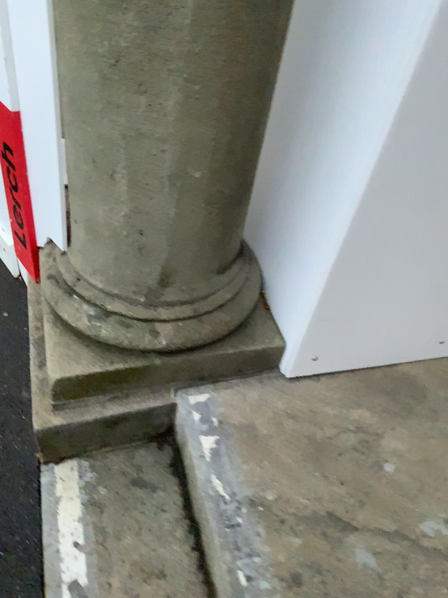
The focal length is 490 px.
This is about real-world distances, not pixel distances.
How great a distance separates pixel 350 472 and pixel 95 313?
0.68 m

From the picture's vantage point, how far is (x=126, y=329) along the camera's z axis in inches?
43.5

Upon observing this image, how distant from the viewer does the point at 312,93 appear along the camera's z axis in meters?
1.02

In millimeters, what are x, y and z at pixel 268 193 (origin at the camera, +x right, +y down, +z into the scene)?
(116, -254, 1270)

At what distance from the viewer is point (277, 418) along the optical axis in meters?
1.20

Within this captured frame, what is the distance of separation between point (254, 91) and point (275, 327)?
1.99 feet

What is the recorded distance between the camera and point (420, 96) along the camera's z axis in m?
0.79

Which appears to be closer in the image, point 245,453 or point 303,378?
point 245,453

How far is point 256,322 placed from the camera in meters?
1.26

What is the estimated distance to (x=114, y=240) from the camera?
1.02 meters

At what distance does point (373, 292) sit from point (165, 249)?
0.47m

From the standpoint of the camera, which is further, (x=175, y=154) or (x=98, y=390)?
(x=98, y=390)

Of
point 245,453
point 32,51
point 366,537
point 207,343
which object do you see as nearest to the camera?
point 32,51

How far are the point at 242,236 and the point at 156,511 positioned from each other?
2.47ft

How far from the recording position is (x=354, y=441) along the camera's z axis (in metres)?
1.18

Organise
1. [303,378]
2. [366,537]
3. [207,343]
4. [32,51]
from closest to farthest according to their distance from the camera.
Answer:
[32,51], [366,537], [207,343], [303,378]

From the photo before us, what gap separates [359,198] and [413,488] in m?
0.67

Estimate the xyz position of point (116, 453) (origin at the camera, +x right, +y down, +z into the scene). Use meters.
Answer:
(-0.27, 0.40, 1.24)

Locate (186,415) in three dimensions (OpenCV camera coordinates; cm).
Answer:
(-9, 29, 117)

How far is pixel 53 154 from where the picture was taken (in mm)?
1037

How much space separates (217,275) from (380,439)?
22.1 inches

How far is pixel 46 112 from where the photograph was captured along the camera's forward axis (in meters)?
0.99

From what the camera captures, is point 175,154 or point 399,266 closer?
point 175,154
